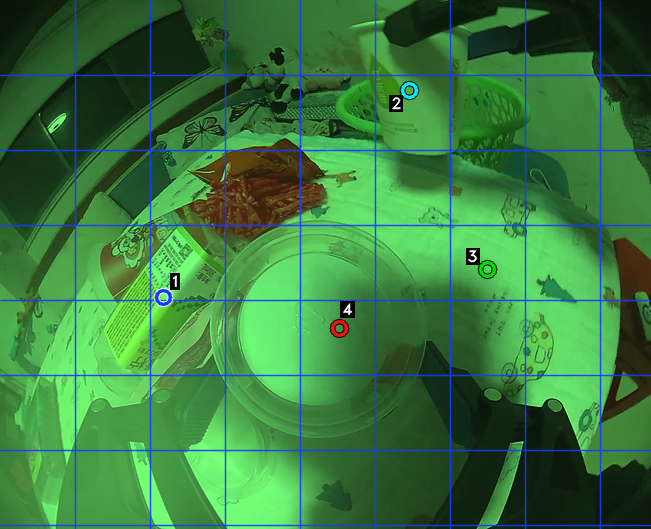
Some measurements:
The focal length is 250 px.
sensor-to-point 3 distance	0.132 metres.
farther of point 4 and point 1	Point 1.
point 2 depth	0.100 metres.
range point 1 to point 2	0.181 metres.
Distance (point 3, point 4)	0.105 metres.
